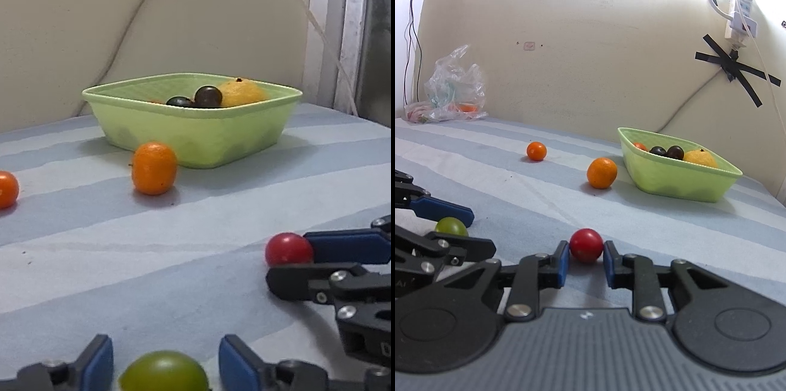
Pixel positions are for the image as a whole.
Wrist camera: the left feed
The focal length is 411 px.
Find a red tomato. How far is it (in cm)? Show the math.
Pixel: (286, 249)
Edges: (264, 251), (311, 245)
Span in pixels = √((311 - 264)² + (251 - 245)²) = 47 px
Real span ≈ 2.4 cm
Distance from the camera = focal length · real span / span in pixels = 411 · 2.4 / 47 = 21.0 cm
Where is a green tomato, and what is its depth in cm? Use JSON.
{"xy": [165, 390], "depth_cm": 12.4}
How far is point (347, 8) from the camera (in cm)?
58.1
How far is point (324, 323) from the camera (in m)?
0.183
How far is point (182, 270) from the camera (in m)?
0.214
